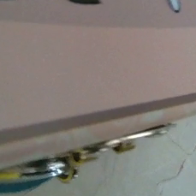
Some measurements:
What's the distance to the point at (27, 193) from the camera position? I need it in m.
0.129 meters
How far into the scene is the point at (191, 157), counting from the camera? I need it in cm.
20.4 centimeters
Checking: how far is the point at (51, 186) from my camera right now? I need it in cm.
13.7 centimeters
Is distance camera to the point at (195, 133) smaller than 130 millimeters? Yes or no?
no
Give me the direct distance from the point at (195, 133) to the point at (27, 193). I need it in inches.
4.7 inches
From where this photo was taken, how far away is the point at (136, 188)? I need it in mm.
169 millimeters
